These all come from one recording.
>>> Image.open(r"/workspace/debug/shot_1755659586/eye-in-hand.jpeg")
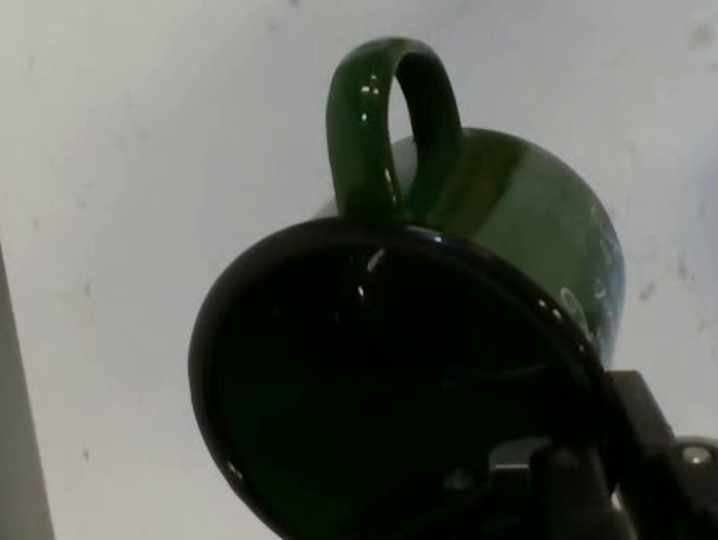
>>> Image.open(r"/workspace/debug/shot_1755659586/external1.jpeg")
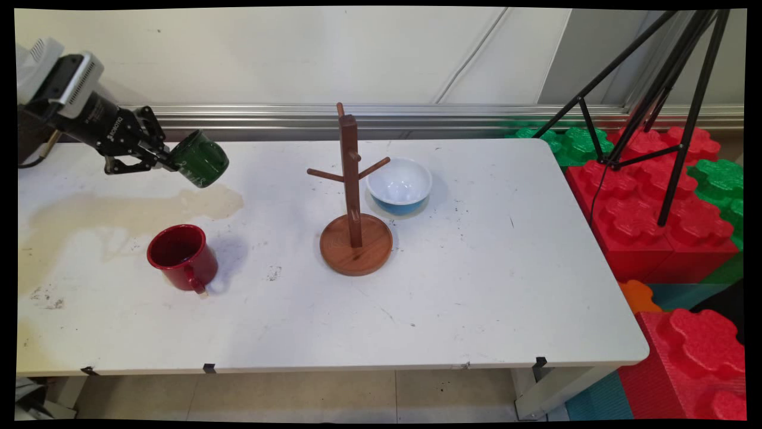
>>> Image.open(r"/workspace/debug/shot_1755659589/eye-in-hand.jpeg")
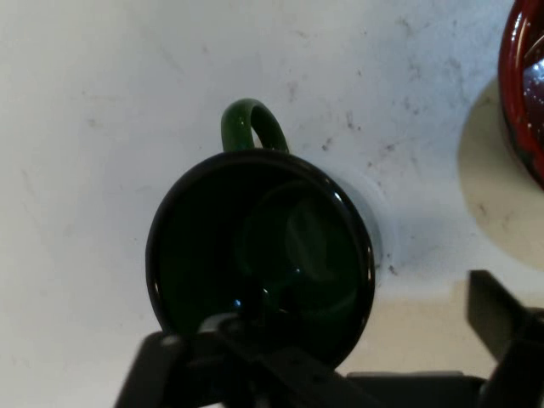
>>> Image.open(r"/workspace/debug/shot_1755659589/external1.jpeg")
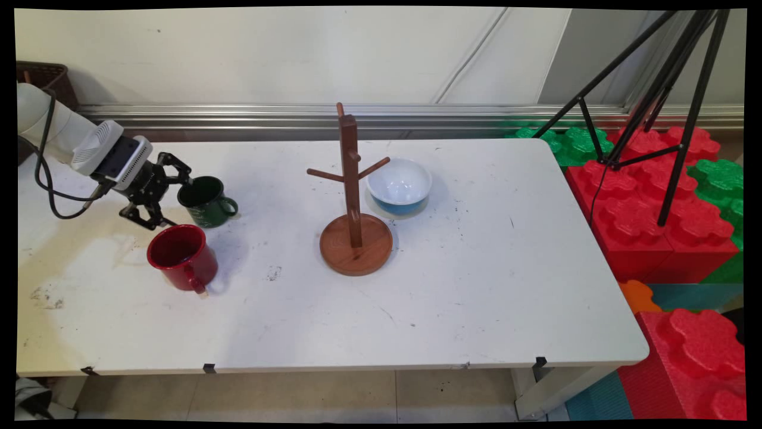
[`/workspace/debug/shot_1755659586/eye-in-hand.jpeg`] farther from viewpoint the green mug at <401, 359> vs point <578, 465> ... The green mug at <401, 359>
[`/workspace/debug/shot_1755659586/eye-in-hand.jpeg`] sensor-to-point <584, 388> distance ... 16.4 cm
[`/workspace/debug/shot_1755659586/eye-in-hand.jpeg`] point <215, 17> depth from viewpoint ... 46.1 cm
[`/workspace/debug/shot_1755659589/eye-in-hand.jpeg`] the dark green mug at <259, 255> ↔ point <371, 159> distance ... 7.1 cm
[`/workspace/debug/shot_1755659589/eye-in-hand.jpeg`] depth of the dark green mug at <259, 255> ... 23.4 cm
